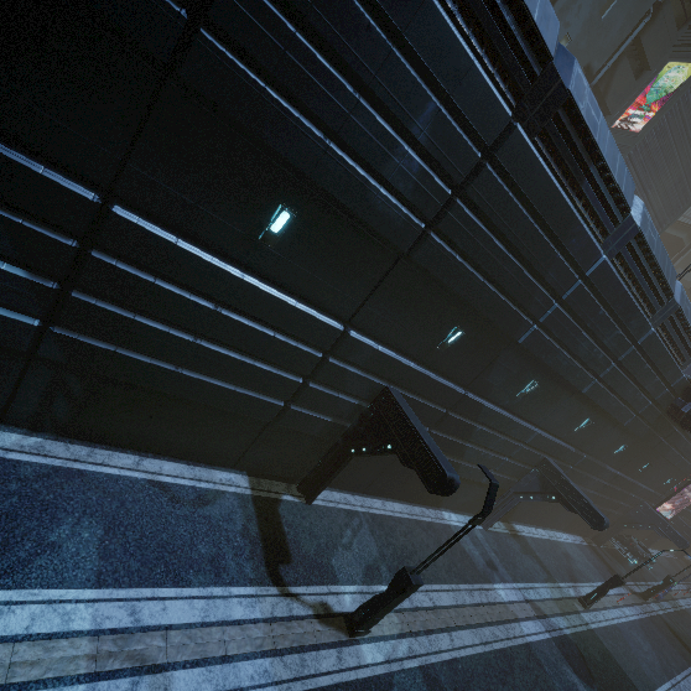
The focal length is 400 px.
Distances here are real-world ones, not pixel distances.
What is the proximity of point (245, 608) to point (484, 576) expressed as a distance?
1219cm

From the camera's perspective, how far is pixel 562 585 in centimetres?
2154

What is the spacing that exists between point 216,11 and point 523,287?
9.96 m

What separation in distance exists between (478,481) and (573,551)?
574 inches

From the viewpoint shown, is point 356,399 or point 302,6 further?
point 356,399

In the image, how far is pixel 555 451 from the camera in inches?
778

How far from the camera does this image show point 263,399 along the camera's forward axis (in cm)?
1080

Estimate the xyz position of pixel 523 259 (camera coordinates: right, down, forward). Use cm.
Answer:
(498, -241, 1148)

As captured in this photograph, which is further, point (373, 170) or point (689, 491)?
point (689, 491)

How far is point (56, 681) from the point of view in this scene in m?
6.00

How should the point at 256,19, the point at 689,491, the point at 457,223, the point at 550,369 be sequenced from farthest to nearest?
the point at 689,491
the point at 550,369
the point at 457,223
the point at 256,19

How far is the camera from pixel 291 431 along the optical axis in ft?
40.3

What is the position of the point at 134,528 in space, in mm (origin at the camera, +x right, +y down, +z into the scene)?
(-4861, 4203, 8769)

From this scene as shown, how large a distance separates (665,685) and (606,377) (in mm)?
16642

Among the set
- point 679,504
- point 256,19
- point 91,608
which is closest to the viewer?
point 256,19

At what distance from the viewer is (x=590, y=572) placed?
84.7ft

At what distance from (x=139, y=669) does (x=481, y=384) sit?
12389 millimetres

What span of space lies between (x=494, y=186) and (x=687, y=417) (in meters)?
19.3

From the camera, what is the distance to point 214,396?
10.1 m

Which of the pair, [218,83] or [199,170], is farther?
[199,170]

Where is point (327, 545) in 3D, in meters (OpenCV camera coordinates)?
(-0.59, 6.36, 12.36)

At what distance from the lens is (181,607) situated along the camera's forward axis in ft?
26.5

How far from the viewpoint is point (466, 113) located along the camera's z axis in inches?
330
